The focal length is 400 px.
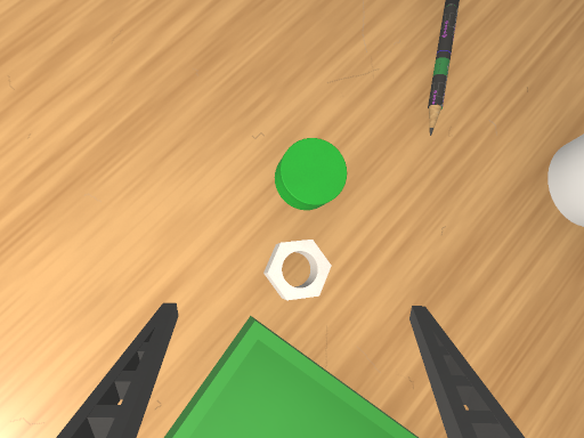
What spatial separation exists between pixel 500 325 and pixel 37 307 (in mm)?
277

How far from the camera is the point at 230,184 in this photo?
0.241m

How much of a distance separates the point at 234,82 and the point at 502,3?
21.0 cm

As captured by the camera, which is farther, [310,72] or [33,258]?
[310,72]

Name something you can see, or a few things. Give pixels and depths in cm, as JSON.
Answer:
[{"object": "pen", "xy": [443, 61], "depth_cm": 27.0}, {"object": "cylinder", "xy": [310, 173], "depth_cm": 22.8}, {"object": "nut", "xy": [315, 269], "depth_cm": 23.3}]

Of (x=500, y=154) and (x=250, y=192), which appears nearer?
(x=250, y=192)

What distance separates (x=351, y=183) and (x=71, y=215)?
0.164 meters

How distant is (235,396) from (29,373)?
107mm

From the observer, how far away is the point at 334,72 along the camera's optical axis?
0.264 meters

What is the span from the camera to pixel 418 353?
25.2cm

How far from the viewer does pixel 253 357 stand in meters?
0.229

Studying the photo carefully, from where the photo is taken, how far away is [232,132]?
245 mm

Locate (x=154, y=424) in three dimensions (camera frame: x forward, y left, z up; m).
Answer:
(0.217, 0.074, -0.111)

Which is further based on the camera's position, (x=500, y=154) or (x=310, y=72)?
(x=500, y=154)

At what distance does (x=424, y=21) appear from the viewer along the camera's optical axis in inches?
11.11

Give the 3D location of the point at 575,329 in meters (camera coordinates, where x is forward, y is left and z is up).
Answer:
(0.276, -0.194, -0.075)

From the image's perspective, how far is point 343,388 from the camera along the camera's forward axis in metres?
0.215

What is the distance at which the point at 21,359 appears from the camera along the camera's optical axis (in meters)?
0.209
